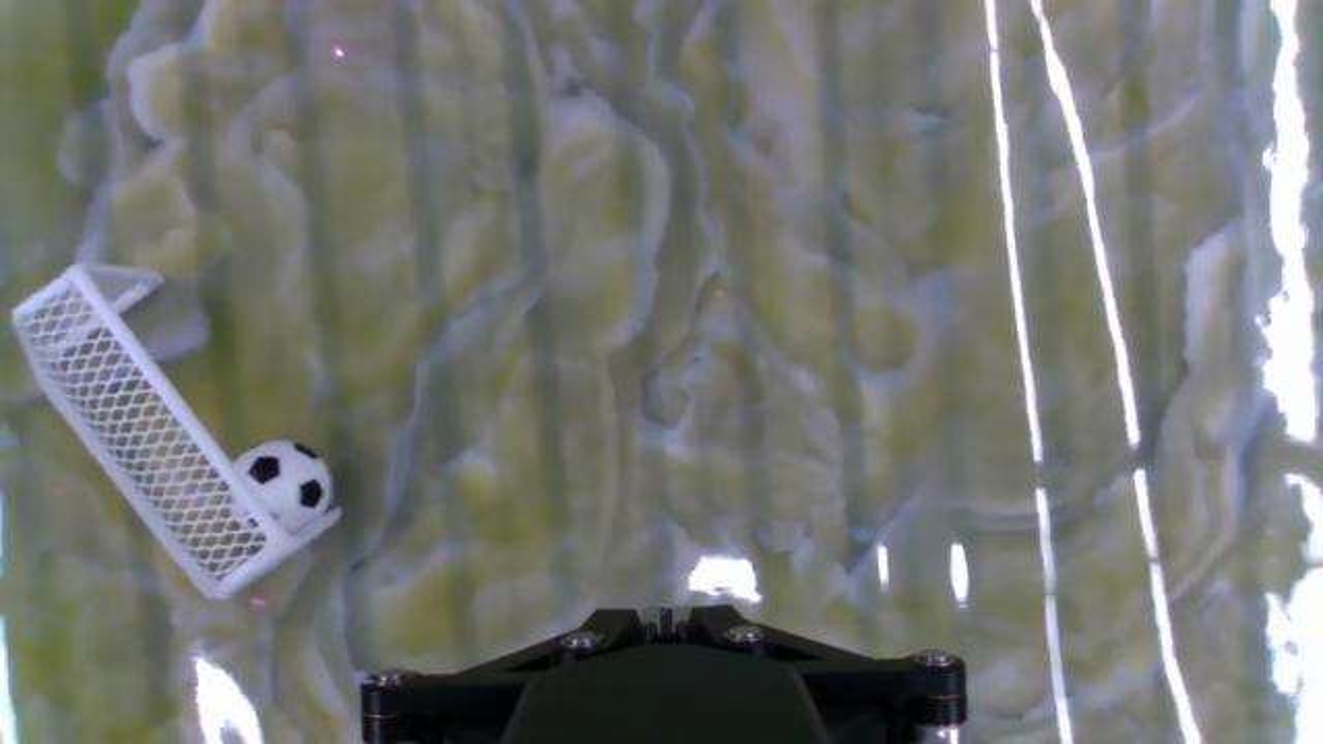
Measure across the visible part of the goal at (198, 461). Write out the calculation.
Actual span ≈ 11.2 cm
Edges: (58, 278), (277, 564)
Apparent span = √((277 - 58)² + (564 - 278)²) = 360 px
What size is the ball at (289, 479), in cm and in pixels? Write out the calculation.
Actual span ≈ 3.3 cm
Edges: (263, 444), (318, 517)
Apparent span = √((318 - 263)² + (517 - 444)²) = 91 px
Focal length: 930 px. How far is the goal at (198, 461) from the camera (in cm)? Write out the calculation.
Distance = focal length × actual span / apparent span = 930 × 11.2 / 360 = 28.9 cm
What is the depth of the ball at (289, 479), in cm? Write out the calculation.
Distance = focal length × actual span / apparent span = 930 × 3.3 / 91 = 33.7 cm
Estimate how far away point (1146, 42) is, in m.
0.361
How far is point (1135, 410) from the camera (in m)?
0.371
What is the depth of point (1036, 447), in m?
0.369
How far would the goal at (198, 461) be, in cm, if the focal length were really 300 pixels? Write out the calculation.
Distance = focal length × actual span / apparent span = 300 × 11.2 / 360 = 9.3 cm
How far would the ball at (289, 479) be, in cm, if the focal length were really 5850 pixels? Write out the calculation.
Distance = focal length × actual span / apparent span = 5850 × 3.3 / 91 = 212.1 cm
